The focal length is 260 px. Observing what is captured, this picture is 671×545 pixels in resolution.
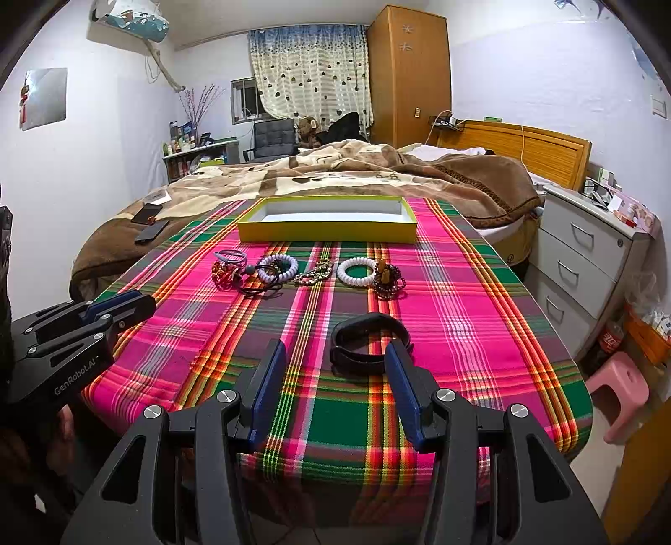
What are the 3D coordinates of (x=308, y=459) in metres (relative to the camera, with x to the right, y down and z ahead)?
(-0.015, 0.107, 0.128)

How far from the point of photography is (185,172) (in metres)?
2.190

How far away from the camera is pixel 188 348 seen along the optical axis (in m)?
0.206

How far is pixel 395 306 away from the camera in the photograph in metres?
0.253

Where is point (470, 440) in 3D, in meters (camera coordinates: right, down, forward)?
(0.038, 0.044, 0.054)

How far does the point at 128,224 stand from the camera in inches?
26.07

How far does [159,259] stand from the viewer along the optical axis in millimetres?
364

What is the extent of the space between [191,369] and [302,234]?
0.257m

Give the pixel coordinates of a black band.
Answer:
(369,341)

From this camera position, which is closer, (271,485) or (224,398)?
(224,398)

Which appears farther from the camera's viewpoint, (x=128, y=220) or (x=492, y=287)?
(x=128, y=220)

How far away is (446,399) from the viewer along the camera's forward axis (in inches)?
2.89

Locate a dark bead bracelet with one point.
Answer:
[388,278]

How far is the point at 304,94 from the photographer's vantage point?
223.3 centimetres

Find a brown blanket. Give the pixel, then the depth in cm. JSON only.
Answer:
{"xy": [336, 167], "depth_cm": 122.4}

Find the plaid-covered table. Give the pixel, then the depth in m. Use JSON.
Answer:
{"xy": [482, 377], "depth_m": 0.171}

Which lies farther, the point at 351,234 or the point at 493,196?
the point at 493,196

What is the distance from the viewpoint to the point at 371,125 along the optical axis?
241.5 centimetres

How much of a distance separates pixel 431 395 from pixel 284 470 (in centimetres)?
10.8

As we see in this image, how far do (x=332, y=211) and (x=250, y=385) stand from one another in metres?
0.458

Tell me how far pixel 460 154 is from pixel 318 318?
1227 mm
